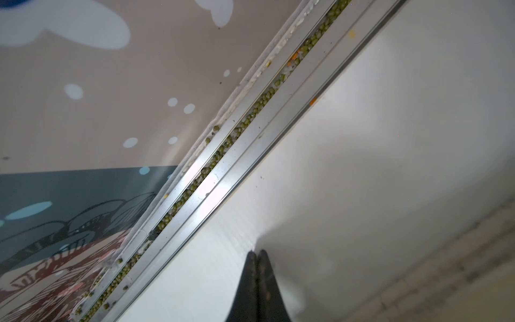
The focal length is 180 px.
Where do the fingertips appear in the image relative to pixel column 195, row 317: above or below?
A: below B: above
B
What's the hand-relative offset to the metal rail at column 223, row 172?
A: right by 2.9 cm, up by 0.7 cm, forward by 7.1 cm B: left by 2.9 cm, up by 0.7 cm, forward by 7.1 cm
B
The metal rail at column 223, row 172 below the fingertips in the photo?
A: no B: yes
A
